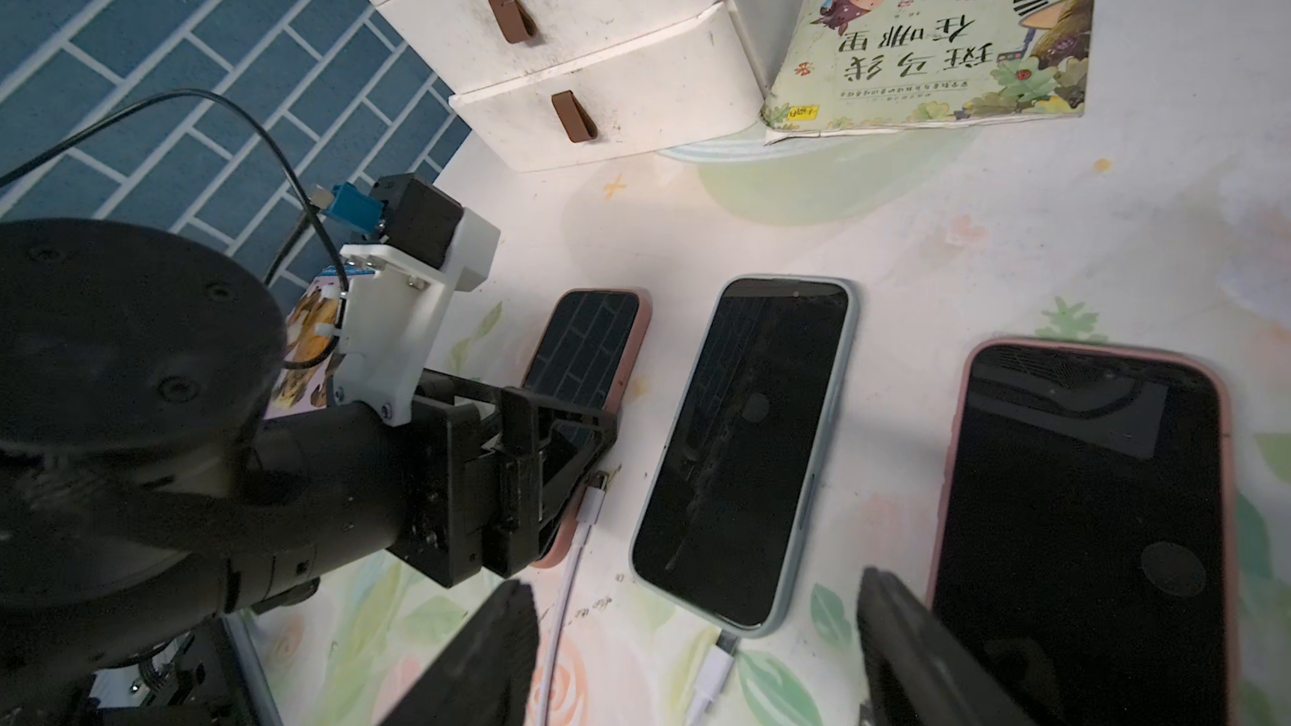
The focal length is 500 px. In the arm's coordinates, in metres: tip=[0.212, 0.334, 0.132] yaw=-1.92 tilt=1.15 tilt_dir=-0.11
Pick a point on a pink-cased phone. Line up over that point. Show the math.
Pink-cased phone: pixel (1017, 342)
Going straight down, the gripper lands at: (843, 648)
Gap right in the picture ≈ 0.086 m
Gap up in the picture ≈ 0.093 m
Picture right, in the arm's axes = (cos(yaw), sin(yaw)) = (cos(-1.92), sin(-1.92)) = (-0.342, -0.940)
Picture up, in the arm's axes = (-sin(yaw), cos(yaw)) = (0.940, -0.342)
Move = gap right * picture right + gap up * picture up = 0.086 * (-0.342, -0.940) + 0.093 * (0.940, -0.342) = (0.058, -0.113) m
Target = tip + move = (0.212, 0.334) + (0.058, -0.113) = (0.270, 0.221) m
Length of the move = sqrt(0.058^2 + (-0.113)^2) = 0.127 m
Lined up already (within 0.02 m)? 0.127 >= 0.02, so no
